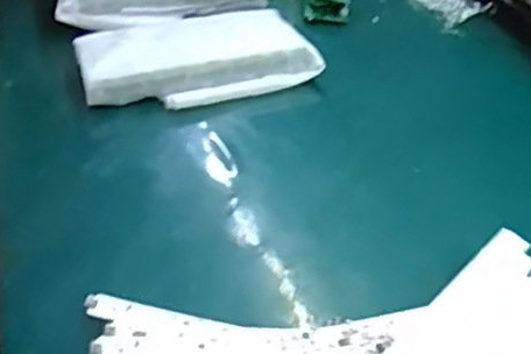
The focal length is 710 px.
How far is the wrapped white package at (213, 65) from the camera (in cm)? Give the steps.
Endpoints: (82, 83), (314, 46)
Actual span: about 25.4 cm
Span in pixels = sqrt((314 - 82)^2 + (83 - 46)^2) = 235 px
Distance = focal length * actual span / span in pixels = 710 * 25.4 / 235 = 76.7 cm
